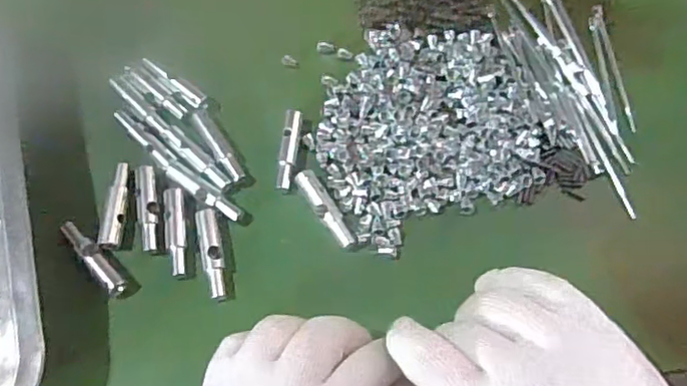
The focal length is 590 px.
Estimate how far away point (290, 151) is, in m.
0.341
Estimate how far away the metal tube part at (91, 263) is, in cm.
32.1
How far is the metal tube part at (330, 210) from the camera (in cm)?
33.2
